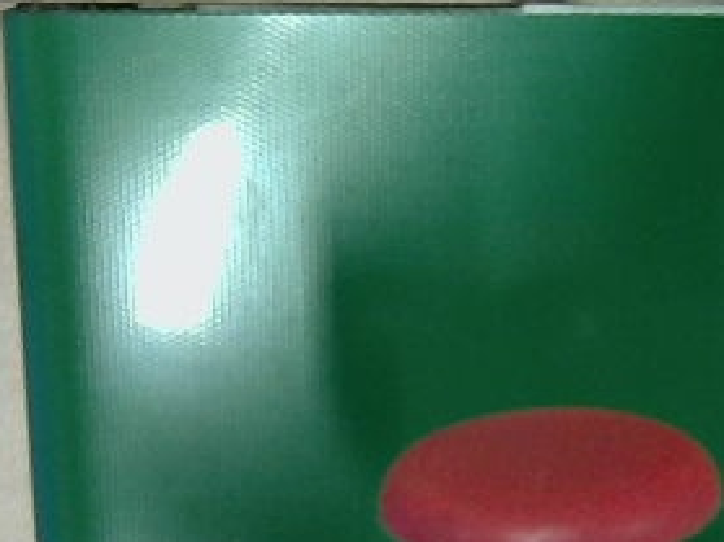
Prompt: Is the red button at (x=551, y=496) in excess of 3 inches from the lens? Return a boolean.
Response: True

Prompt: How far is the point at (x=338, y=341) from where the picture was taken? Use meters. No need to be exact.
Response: 0.19 meters

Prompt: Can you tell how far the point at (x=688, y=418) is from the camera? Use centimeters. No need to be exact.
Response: 19 centimeters

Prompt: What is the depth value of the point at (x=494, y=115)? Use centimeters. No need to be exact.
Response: 18 centimeters

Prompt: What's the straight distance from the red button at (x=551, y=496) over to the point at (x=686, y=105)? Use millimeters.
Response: 65 millimeters

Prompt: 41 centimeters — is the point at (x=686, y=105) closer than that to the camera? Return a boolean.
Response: True

